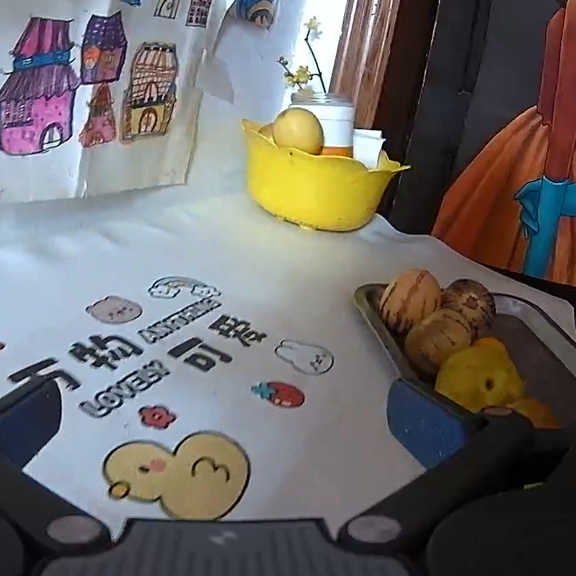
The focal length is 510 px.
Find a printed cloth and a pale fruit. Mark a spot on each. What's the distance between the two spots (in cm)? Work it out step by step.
Printed cloth: at (150, 352), depth: about 30.5 cm
Pale fruit: at (299, 129), depth: about 53.5 cm
Gap across the image: about 23.2 cm
Depth gap = 53.5 - 30.5 = 23.0 cm
Straight-line distance = sqrt(gap across the image^2 + depth gap^2) = sqrt(23.2^2 + 23.0^2) = 32.7 cm
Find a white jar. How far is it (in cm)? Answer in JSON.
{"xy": [333, 114], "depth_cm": 57.1}
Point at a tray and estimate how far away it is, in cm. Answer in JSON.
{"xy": [537, 324], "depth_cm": 42.2}
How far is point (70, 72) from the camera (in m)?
0.390
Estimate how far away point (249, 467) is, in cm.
22.9
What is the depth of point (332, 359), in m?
0.340
